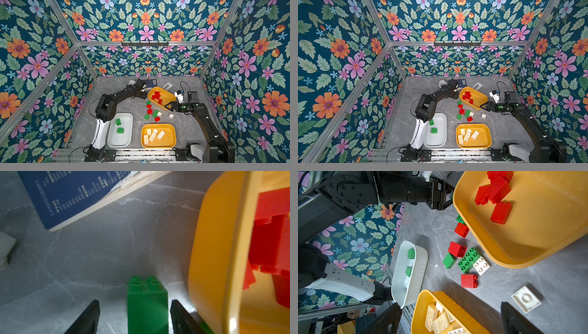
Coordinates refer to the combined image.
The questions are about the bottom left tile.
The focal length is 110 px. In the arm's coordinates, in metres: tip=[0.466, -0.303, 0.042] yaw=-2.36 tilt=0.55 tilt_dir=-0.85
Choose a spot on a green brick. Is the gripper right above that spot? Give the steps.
Green brick: at (147, 308)
Spot straight below the gripper: (136, 307)
Gap right in the picture ≈ 0.008 m
Gap up in the picture ≈ 0.004 m
Picture right, in the arm's axes = (cos(yaw), sin(yaw)) = (cos(-2.36), sin(-2.36)) = (-0.710, -0.704)
Picture up, in the arm's axes = (-sin(yaw), cos(yaw)) = (0.704, -0.710)
Move = gap right × picture right + gap up × picture up = 0.008 × (-0.710, -0.704) + 0.004 × (0.704, -0.710) = (-0.003, -0.008) m
Goal = tip + move = (0.466, -0.303) + (-0.003, -0.008) = (0.463, -0.311) m
Length of the move = √((-0.003)² + (-0.008)²) = 0.009 m
Lined up (within 0.02 m)? 0.009 < 0.02, so yes
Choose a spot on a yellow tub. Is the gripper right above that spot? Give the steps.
Yellow tub: at (214, 244)
Spot straight below the gripper: (136, 307)
Gap right in the picture ≈ 0.053 m
Gap up in the picture ≈ 0.048 m
Picture right, in the arm's axes = (cos(yaw), sin(yaw)) = (cos(-2.36), sin(-2.36)) = (-0.710, -0.704)
Picture up, in the arm's axes = (-sin(yaw), cos(yaw)) = (0.704, -0.710)
Move = gap right × picture right + gap up × picture up = 0.053 × (-0.710, -0.704) + 0.048 × (0.704, -0.710) = (-0.004, -0.071) m
Goal = tip + move = (0.466, -0.303) + (-0.004, -0.071) = (0.462, -0.374) m
Length of the move = √((-0.004)² + (-0.071)²) = 0.071 m
Lined up (within 0.02 m)? 0.071 ≥ 0.02, so no
